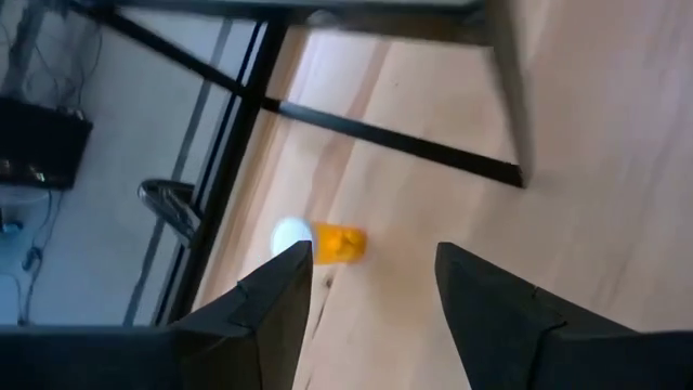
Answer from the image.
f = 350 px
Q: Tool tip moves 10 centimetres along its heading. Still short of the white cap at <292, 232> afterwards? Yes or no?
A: No
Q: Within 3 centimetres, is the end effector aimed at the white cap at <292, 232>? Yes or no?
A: No
